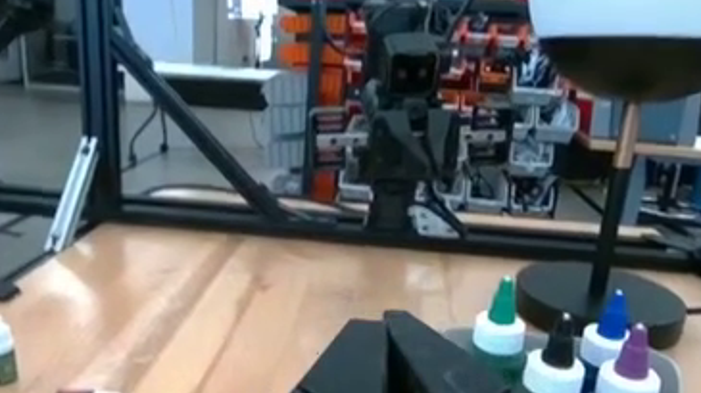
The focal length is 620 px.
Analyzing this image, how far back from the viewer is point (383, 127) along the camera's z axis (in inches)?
21.10

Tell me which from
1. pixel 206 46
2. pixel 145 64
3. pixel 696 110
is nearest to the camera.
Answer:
pixel 145 64

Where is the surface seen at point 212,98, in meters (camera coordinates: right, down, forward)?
(-0.876, -0.612, 3.897)

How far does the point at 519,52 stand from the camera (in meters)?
2.104

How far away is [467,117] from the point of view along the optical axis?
0.570 meters

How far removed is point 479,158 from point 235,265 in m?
0.275

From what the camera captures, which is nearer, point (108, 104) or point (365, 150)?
point (365, 150)

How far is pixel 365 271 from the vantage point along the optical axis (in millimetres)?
665

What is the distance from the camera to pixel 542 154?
2.147 metres

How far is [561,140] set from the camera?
211.3cm

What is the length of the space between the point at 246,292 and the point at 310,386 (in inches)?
21.00

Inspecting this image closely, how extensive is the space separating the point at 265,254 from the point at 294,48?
1.989m

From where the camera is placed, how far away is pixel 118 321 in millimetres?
514

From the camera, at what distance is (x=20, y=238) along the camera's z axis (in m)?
2.778

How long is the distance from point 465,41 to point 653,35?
1714 mm

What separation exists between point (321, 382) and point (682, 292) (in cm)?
68.8

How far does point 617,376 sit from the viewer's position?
0.300m

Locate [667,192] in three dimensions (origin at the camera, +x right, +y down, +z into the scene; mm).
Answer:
(1710, -17, 3441)

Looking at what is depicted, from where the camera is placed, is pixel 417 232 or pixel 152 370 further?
pixel 417 232

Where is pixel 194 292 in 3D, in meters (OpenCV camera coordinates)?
(-0.149, 0.091, 0.580)

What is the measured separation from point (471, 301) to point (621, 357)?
12.11 inches

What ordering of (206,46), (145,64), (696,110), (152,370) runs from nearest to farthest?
(152,370) < (145,64) < (696,110) < (206,46)

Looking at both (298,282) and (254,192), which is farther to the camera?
(254,192)
